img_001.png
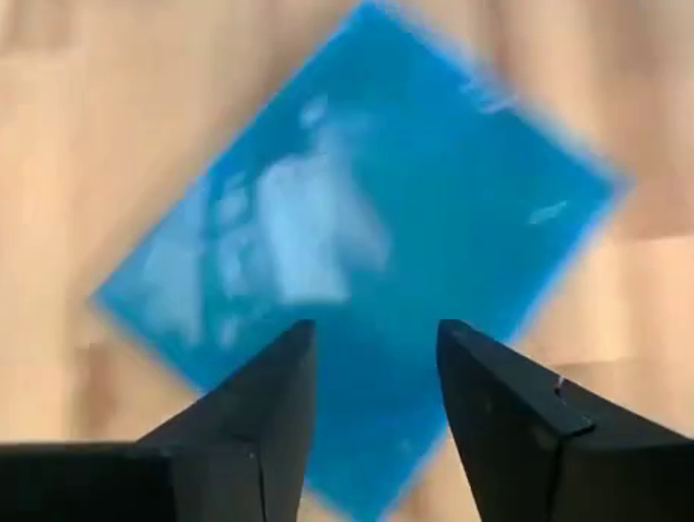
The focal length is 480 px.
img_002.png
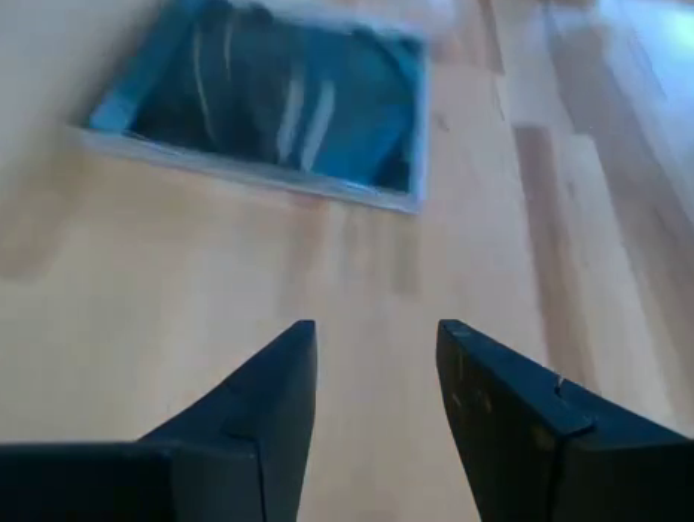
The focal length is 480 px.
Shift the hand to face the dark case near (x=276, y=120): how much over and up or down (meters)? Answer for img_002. left by 0.037m, then up by 0.036m
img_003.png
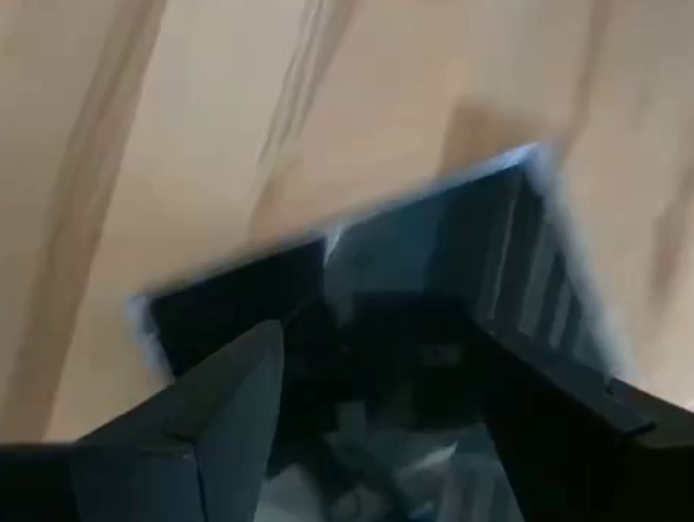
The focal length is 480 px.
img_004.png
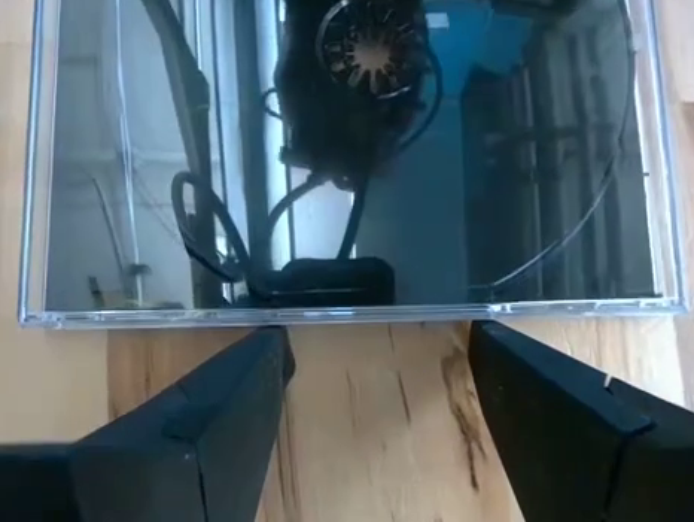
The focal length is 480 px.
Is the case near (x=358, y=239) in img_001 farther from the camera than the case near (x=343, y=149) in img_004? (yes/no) yes
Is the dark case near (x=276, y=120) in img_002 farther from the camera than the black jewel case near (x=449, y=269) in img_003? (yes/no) yes
